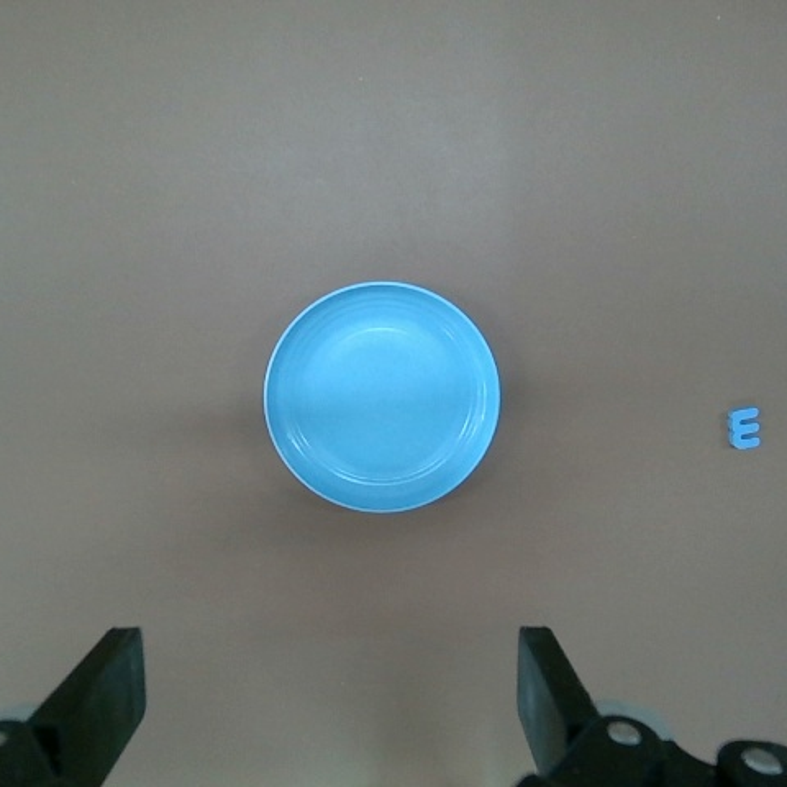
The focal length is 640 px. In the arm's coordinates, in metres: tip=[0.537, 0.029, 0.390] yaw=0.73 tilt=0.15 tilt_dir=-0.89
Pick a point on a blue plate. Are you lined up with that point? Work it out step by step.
Blue plate: pixel (384, 376)
Going straight down, the gripper lands at: (363, 366)
Offset right in the image ≈ 0.018 m
Offset up in the image ≈ -0.008 m
Image right, in the arm's axes = (cos(yaw), sin(yaw)) = (cos(0.73), sin(0.73)) = (0.745, 0.667)
Image up, in the arm's axes = (-sin(yaw), cos(yaw)) = (-0.667, 0.745)
Move = offset right · image right + offset up · image up = 0.018 · (0.745, 0.667) + (-0.008) · (-0.667, 0.745) = (0.019, 0.006) m
New position = tip + move = (0.537, 0.029) + (0.019, 0.006) = (0.556, 0.035) m
Distance to move = √(0.019² + 0.006²) = 0.01992 m
Lined up (within 0.02 m)? 0.01992 < 0.02, so yes
